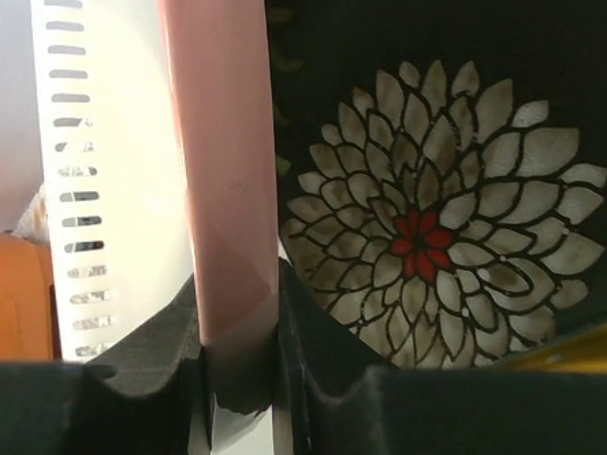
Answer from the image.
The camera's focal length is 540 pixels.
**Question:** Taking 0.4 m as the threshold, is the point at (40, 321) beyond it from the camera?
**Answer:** yes

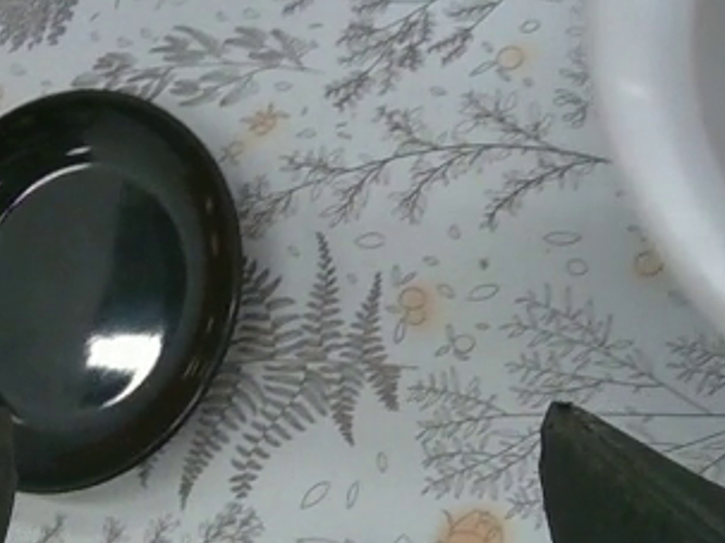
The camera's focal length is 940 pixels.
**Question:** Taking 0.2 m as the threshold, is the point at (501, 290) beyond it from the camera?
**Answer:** yes

